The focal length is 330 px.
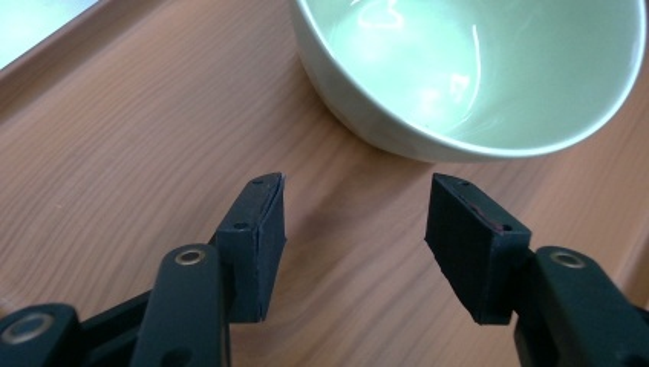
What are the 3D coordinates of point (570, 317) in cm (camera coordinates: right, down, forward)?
(4.1, 2.2, 5.5)

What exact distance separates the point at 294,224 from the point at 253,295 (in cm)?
9.2

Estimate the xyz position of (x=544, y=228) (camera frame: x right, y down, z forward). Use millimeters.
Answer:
(140, 29, 210)

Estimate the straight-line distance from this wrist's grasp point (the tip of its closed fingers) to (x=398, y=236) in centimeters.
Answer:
8.6

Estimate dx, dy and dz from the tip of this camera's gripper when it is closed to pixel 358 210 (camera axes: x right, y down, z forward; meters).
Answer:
(0.009, 0.007, 0.072)

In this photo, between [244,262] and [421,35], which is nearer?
[244,262]

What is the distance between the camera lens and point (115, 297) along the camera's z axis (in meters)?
0.13

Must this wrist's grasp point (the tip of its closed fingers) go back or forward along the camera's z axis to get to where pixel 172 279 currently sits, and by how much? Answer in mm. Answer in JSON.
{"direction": "back", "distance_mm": 51}

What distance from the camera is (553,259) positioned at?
0.227 feet

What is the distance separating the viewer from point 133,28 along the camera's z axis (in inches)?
6.70

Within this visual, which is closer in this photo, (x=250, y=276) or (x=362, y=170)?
(x=250, y=276)

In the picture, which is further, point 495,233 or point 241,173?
point 241,173

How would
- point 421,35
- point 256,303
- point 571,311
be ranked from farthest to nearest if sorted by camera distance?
point 421,35 → point 256,303 → point 571,311

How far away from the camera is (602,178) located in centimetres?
23.6

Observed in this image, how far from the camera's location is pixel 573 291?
60mm

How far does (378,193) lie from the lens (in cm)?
19.6

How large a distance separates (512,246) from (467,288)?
0.055ft

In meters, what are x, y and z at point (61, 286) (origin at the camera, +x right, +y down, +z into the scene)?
(-0.101, 0.040, 0.127)

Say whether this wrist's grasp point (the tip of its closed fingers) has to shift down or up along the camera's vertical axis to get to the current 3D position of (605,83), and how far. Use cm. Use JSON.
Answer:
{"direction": "up", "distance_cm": 5.2}

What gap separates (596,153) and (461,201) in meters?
0.23

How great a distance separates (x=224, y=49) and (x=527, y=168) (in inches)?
8.18

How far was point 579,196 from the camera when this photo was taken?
22.6cm

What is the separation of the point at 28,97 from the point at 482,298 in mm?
190

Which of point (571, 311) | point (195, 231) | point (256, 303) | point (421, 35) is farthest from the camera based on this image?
point (421, 35)

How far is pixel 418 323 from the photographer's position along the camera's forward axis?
0.17m

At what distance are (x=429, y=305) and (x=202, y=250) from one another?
0.15 meters

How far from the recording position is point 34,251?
0.13 meters
